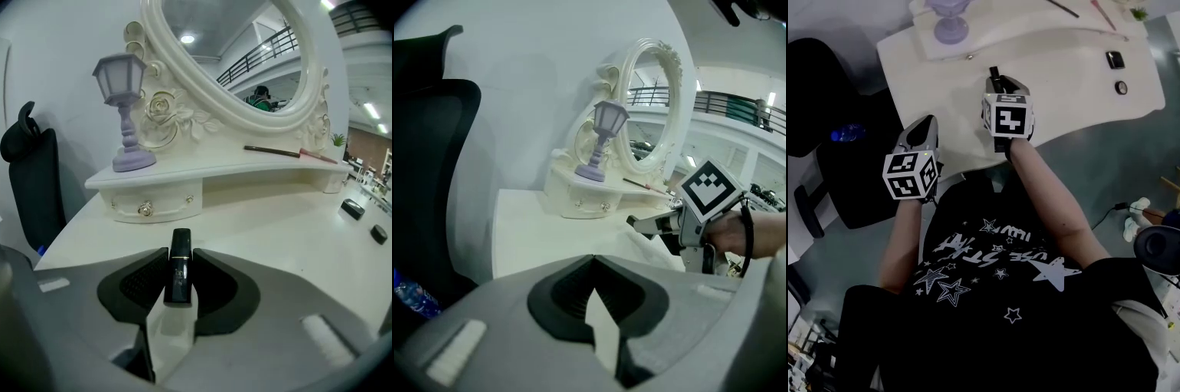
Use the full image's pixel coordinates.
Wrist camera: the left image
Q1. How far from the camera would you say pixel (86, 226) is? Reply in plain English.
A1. It's 6.7 inches away.

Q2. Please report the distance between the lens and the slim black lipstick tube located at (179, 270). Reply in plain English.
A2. 3.8 inches, roughly.

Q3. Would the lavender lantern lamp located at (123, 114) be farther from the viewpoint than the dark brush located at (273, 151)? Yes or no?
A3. no

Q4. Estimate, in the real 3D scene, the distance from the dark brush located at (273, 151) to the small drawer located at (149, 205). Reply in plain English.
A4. roughly 11.2 inches

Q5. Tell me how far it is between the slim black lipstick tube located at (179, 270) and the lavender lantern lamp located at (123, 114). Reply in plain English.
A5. It's about 8.5 inches.

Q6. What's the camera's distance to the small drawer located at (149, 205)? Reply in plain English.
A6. Estimated at 6.1 inches.

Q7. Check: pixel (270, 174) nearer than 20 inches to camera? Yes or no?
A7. yes

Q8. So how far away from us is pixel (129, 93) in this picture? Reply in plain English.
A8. Approximately 4.3 inches.

